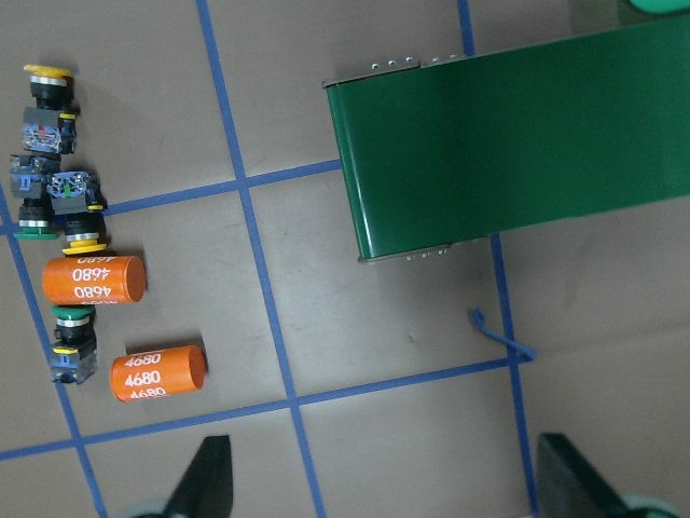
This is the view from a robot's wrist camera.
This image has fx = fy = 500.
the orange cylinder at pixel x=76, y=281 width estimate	44 mm
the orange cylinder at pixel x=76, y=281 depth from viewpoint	466 mm
